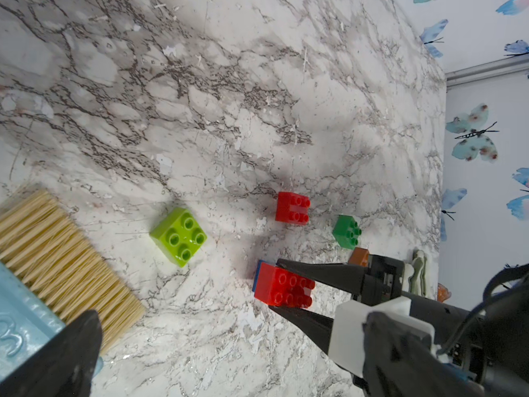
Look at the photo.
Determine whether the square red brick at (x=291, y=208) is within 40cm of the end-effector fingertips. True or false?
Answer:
true
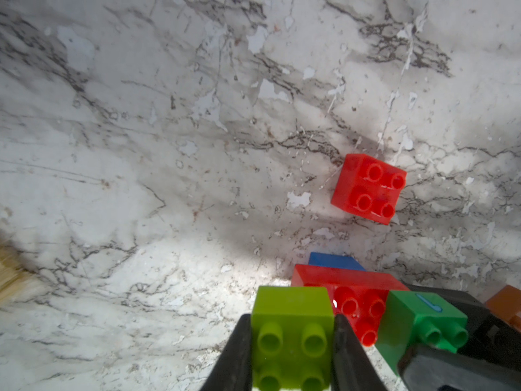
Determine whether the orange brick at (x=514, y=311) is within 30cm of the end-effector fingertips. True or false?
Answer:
true
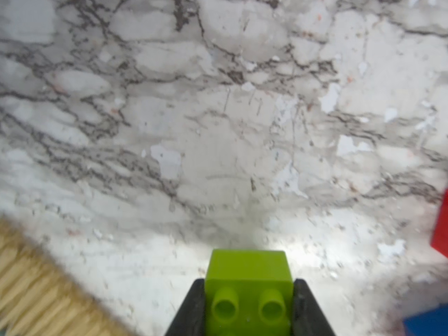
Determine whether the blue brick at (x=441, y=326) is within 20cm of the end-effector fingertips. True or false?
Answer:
true
